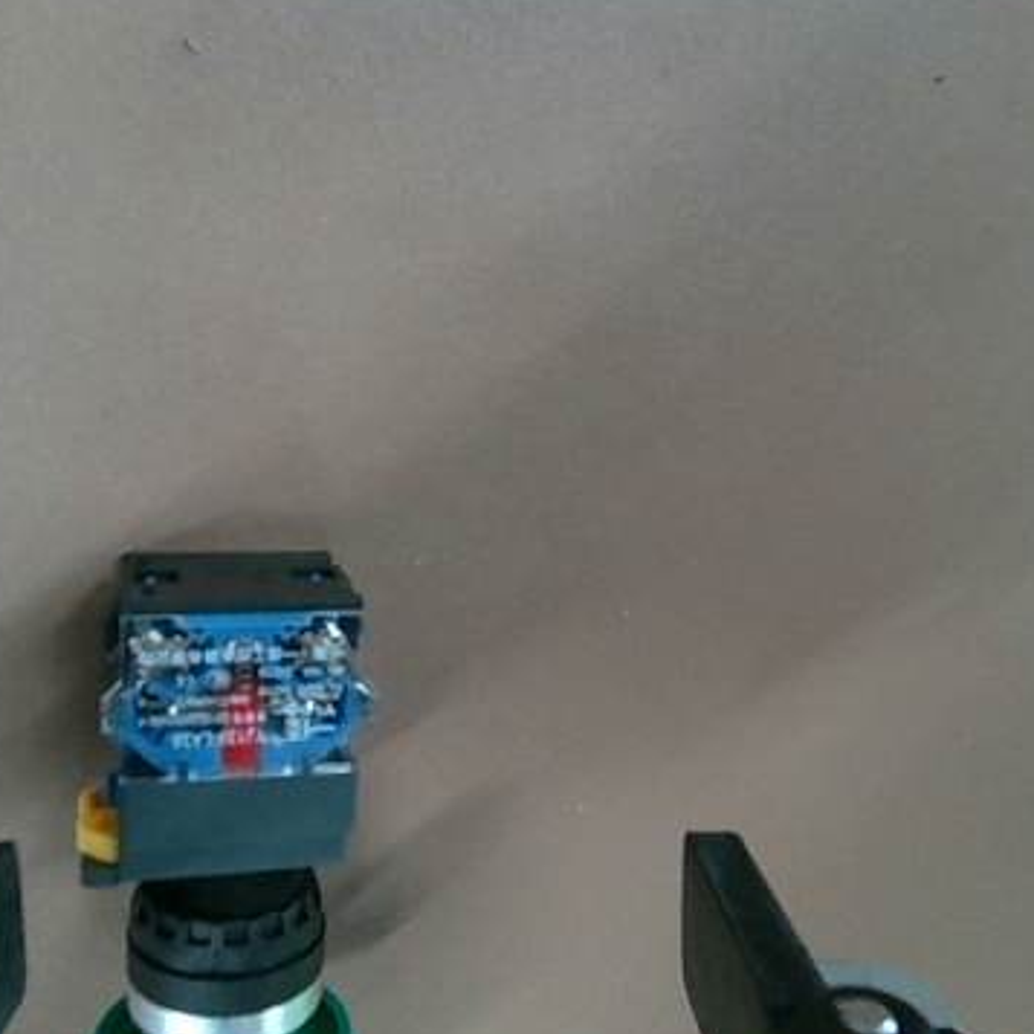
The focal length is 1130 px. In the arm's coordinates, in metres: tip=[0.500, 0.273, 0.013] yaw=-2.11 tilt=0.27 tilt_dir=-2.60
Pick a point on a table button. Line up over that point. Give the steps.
Table button: pixel (233, 745)
Spot straight below the gripper: (335, 786)
Offset right in the picture ≈ -0.017 m
Offset up in the picture ≈ 0.023 m
Picture right, in the arm's axes = (cos(yaw), sin(yaw)) = (cos(-2.11), sin(-2.11)) = (-0.513, -0.858)
Picture up, in the arm's axes = (-sin(yaw), cos(yaw)) = (0.858, -0.513)
Move = offset right × picture right + offset up × picture up = -0.017 × (-0.513, -0.858) + 0.023 × (0.858, -0.513) = (0.028, 0.003) m
Target = tip + move = (0.500, 0.273) + (0.028, 0.003) = (0.528, 0.276) m
Length of the move = √(0.028² + 0.003²) = 0.028 m
Lined up before the move (within 0.02 m)? 0.028 ≥ 0.02, so no
